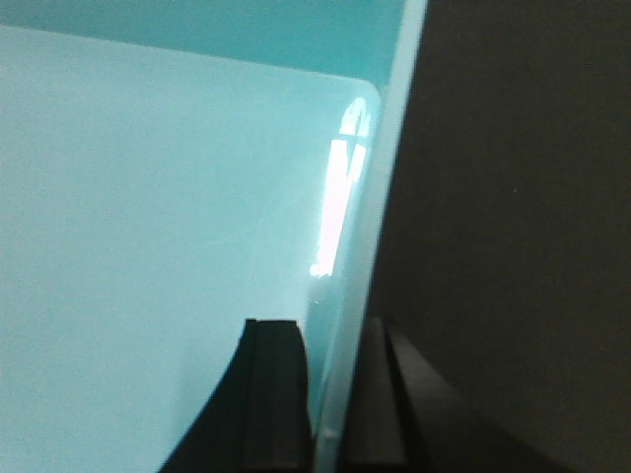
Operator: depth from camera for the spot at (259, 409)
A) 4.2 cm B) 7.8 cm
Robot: B
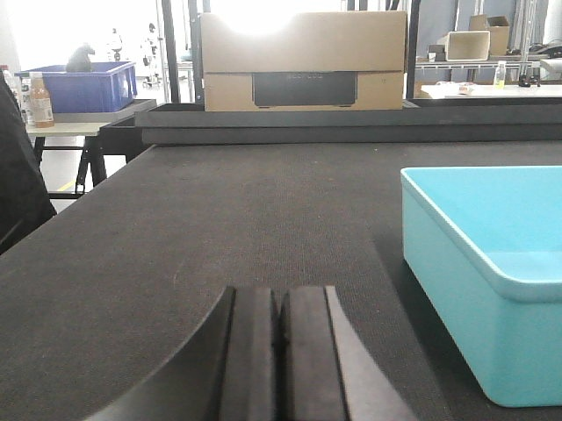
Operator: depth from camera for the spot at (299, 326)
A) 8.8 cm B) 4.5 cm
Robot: A
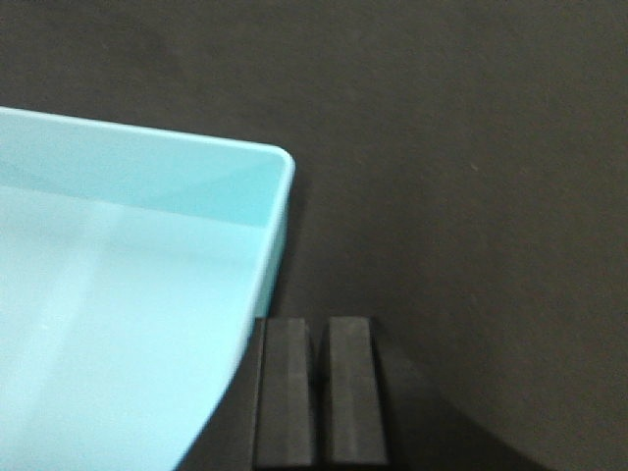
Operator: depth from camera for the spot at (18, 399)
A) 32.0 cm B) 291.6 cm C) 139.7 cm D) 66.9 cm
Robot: A
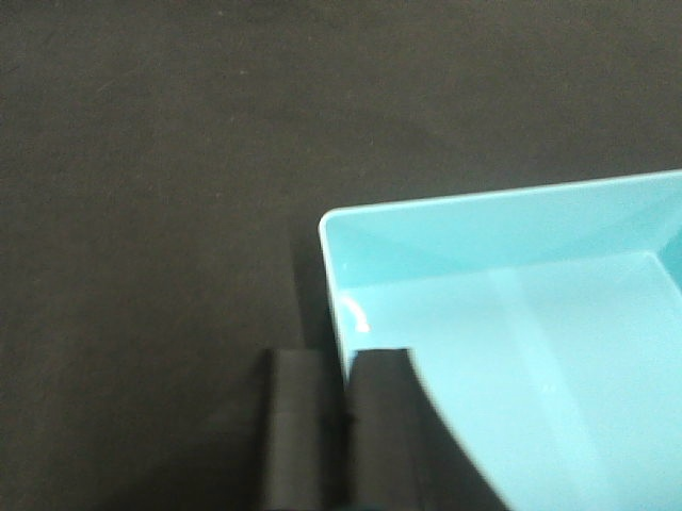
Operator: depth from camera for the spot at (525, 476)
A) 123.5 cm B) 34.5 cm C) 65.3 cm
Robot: B
